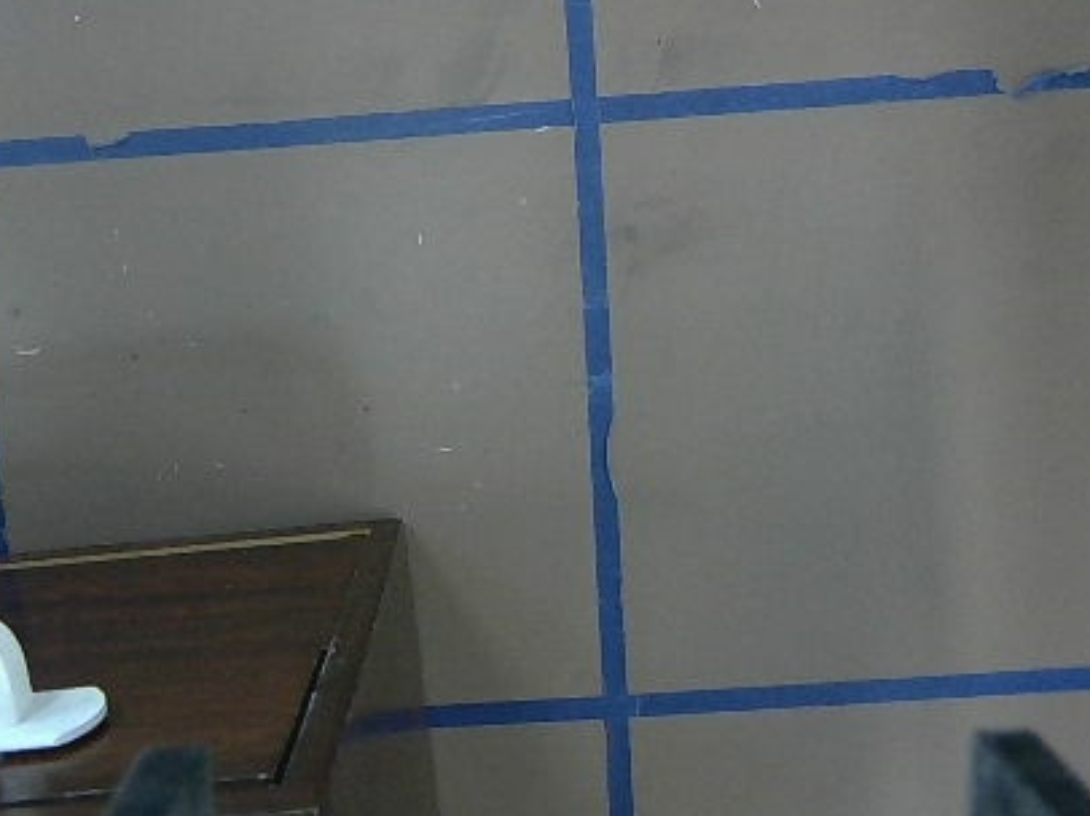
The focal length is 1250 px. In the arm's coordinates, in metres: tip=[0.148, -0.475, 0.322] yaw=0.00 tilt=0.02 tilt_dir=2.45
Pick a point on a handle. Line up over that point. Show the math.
Handle: at (14, 718)
Spot straight below the gripper: (539, 383)
Error right in the picture ≈ -0.144 m
Error up in the picture ≈ -0.062 m
Picture right, in the arm's axes = (cos(yaw), sin(yaw)) = (cos(0.00), sin(0.00)) = (1.000, 0.000)
Picture up, in the arm's axes = (-sin(yaw), cos(yaw)) = (0.000, 1.000)
Move = error right × picture right + error up × picture up = -0.144 × (1.000, 0.000) + (-0.062) × (0.000, 1.000) = (-0.144, -0.062) m
Goal = tip + move = (0.148, -0.475) + (-0.144, -0.062) = (0.004, -0.537) m
Distance to move = √((-0.144)² + (-0.062)²) = 0.157 m
Lined up to begin with (within 0.02 m)? 0.157 ≥ 0.02, so no
